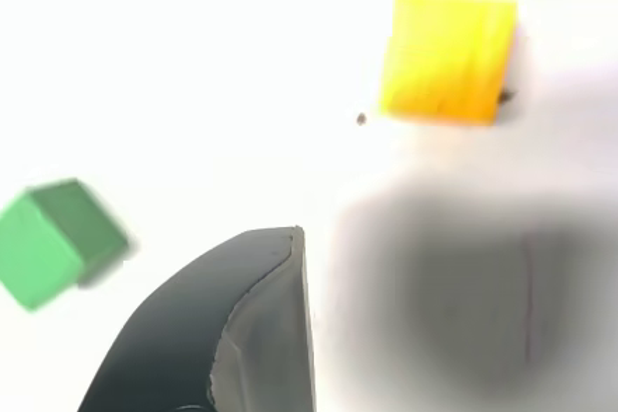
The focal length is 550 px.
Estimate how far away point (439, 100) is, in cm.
19.1
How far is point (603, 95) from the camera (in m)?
0.212
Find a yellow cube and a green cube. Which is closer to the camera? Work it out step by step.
Yellow cube: pixel (450, 41), depth ≈ 18.5 cm
Green cube: pixel (55, 237), depth ≈ 22.7 cm
Compare the depths: 18.5 < 22.7
Answer: yellow cube
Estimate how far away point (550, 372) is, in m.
0.250
